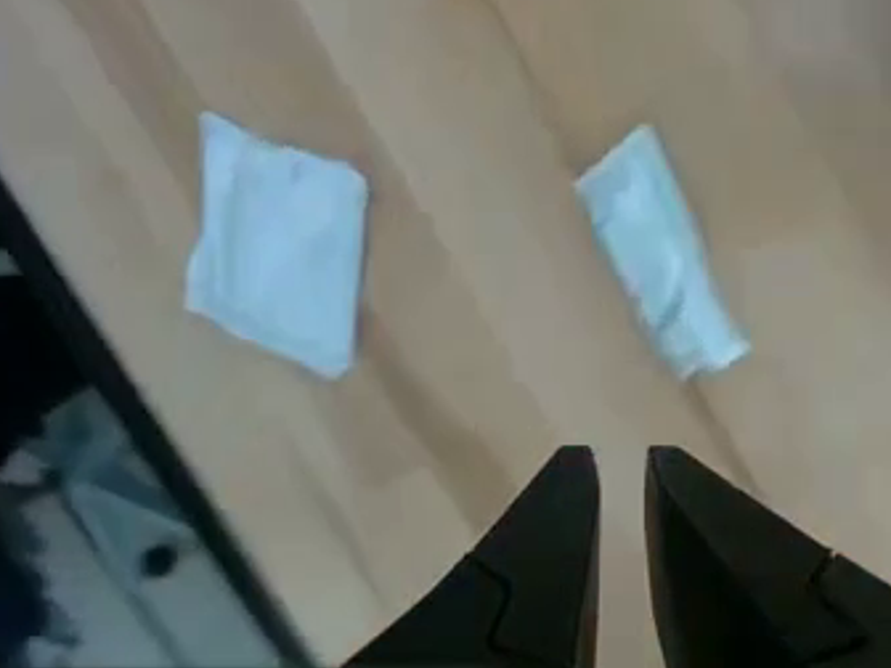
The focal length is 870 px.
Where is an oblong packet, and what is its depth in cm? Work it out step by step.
Position in the image: (658, 284)
Endpoints: (610, 150), (710, 373)
Apparent size = √((710 − 610)² + (373 − 150)²) = 244 px
Real size ≈ 5.4 cm
Distance = focal length × real size / apparent size = 870 × 5.4 / 244 = 19.3 cm
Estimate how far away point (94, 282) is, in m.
0.284
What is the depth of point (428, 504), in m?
0.252
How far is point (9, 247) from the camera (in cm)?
29.1
